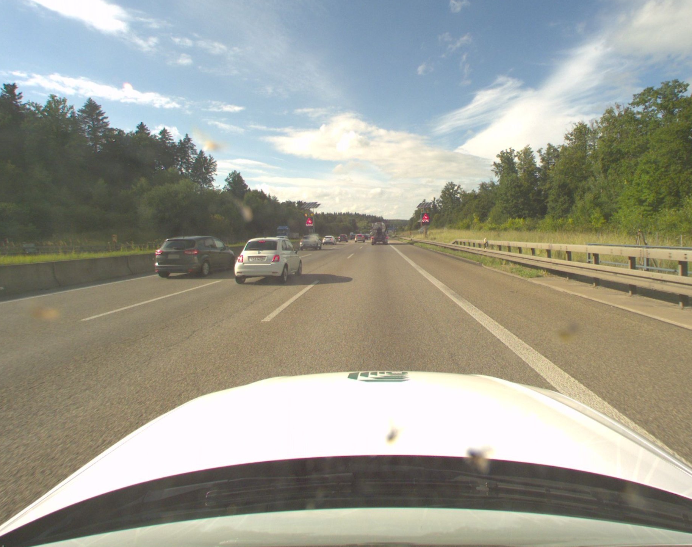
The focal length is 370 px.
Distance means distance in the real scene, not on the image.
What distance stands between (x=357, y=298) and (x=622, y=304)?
18.6 ft

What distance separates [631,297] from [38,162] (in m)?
97.6

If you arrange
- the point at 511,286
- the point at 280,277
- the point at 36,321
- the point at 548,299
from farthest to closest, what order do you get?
the point at 280,277
the point at 511,286
the point at 548,299
the point at 36,321

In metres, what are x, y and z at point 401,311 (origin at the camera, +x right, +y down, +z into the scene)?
(1.14, 0.74, 7.43)

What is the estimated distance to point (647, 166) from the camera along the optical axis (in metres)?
45.6

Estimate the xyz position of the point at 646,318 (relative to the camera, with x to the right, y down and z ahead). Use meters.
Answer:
(5.24, 0.78, 6.14)

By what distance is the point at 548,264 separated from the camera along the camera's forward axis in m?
11.0

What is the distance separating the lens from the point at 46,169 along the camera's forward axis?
7471 cm

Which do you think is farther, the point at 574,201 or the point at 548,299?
the point at 574,201

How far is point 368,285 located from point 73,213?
58.8 m

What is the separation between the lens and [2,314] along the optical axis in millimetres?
8607

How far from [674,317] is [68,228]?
6505 cm

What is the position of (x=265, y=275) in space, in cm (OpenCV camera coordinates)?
(-229, 2, 1094)

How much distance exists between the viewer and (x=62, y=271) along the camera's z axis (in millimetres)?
13029

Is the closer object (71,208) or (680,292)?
(680,292)

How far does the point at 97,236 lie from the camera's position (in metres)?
52.6

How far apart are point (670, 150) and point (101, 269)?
56113mm

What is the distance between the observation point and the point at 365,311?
761 centimetres

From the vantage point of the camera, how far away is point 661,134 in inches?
1713

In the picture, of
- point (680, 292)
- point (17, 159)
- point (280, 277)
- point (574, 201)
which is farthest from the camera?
point (17, 159)

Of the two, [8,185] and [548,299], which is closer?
[548,299]

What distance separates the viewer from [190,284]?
522 inches

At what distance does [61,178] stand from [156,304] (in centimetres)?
8472
